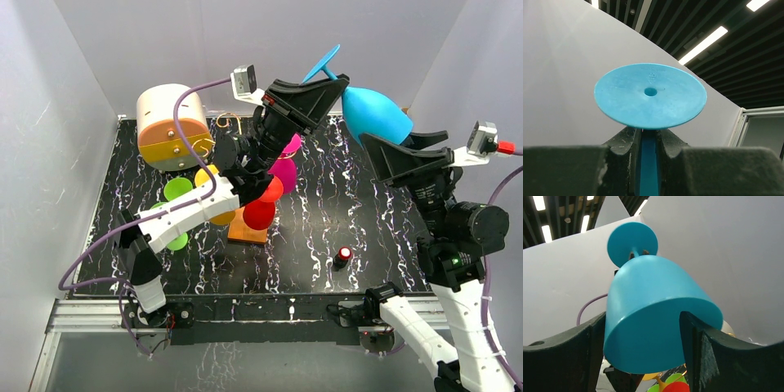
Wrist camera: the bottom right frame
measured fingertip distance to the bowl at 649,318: 0.04 metres
